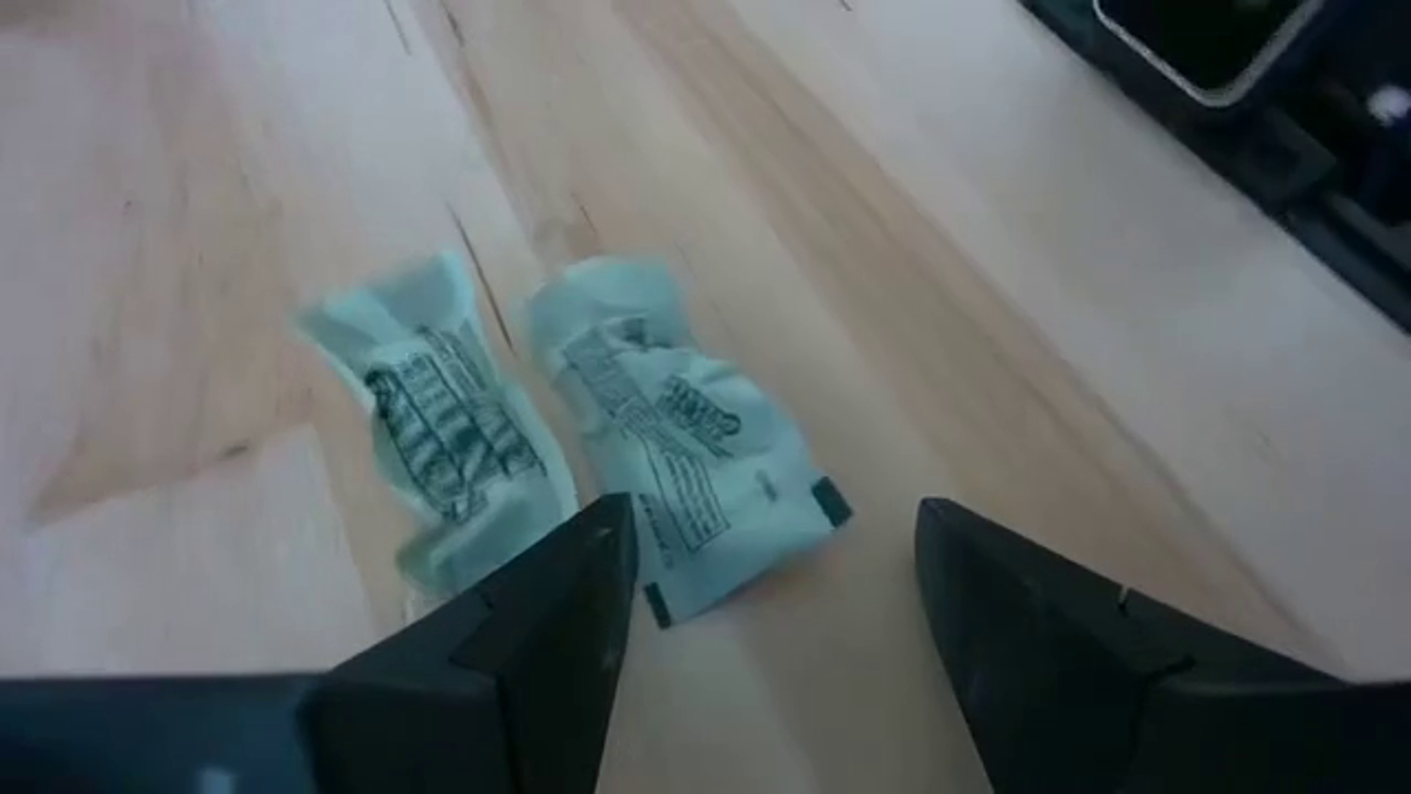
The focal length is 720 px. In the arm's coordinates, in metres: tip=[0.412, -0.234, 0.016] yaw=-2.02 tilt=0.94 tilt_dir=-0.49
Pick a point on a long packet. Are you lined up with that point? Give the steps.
Long packet: at (693, 442)
Spot straight below the gripper: (777, 528)
Gap right in the image ~ -0.014 m
Gap up in the image ~ 0.012 m
Image right, in the arm's axes = (cos(yaw), sin(yaw)) = (cos(-2.02), sin(-2.02)) = (-0.434, -0.901)
Image up, in the arm's axes = (-sin(yaw), cos(yaw)) = (0.901, -0.434)
Move = gap right * image right + gap up * image up = -0.014 * (-0.434, -0.901) + 0.012 * (0.901, -0.434) = (0.017, 0.007) m
New position = tip + move = (0.412, -0.234) + (0.017, 0.007) = (0.429, -0.227) m
Distance to move = sqrt(0.017**2 + 0.007**2) = 0.018 m
Lined up (within 0.02 m)? 0.018 < 0.02, so yes
